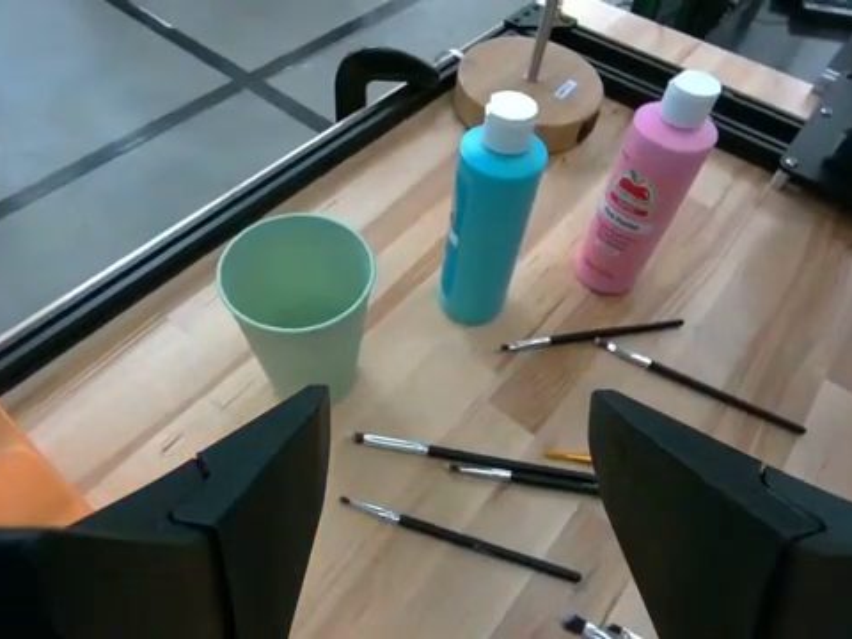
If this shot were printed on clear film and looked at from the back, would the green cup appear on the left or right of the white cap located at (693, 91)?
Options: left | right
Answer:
right
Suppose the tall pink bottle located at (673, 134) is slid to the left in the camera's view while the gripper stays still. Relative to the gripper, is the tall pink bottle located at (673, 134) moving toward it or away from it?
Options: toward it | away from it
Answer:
toward it
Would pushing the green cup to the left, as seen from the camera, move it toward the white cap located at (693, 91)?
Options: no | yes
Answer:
no
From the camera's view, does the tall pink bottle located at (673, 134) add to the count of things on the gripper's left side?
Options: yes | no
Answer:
no
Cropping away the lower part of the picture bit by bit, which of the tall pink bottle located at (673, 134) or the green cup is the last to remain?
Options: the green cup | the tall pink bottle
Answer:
the tall pink bottle
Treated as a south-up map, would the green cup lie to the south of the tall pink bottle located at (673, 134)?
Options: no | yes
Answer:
no
